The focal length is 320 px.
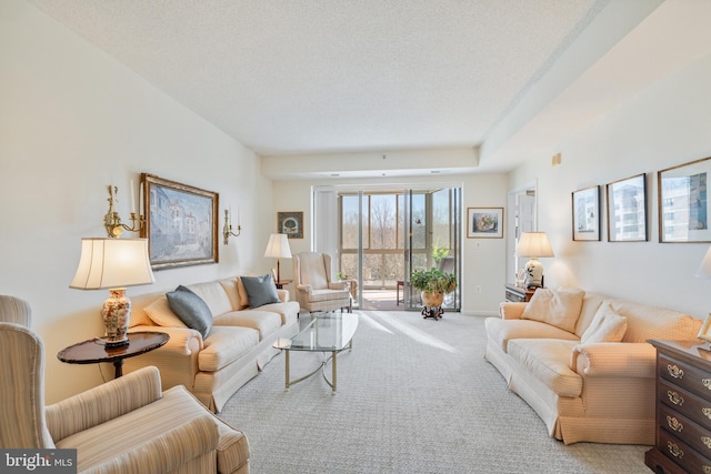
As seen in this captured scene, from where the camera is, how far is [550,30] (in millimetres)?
2137

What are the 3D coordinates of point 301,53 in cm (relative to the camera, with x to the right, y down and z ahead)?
(-40, -137, 243)

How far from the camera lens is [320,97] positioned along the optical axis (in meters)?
3.16

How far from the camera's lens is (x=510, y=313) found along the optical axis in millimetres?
3354

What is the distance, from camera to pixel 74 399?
57.0 inches

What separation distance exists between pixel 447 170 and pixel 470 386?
343 centimetres

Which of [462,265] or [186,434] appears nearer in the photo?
[186,434]

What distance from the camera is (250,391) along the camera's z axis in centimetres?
277

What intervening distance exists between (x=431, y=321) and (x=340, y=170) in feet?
9.32

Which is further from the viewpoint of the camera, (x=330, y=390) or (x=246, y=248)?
(x=246, y=248)

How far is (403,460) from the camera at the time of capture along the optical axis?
1890mm

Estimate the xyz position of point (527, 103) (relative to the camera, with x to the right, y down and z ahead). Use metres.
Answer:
(1.64, -1.27, 3.10)

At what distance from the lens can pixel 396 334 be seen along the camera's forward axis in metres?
4.41

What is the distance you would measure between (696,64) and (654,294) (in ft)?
5.05

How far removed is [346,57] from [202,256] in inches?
106

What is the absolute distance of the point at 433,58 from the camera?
248cm

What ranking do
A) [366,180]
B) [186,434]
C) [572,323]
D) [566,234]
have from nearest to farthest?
[186,434]
[572,323]
[566,234]
[366,180]

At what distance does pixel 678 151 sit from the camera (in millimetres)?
2182

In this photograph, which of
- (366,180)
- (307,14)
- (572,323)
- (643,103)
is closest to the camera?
(307,14)

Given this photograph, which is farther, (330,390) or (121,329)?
(330,390)

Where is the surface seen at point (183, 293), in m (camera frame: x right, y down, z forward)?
(-1.51, 0.50, 2.86)

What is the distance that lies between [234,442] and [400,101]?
307cm

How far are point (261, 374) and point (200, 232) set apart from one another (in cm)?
177
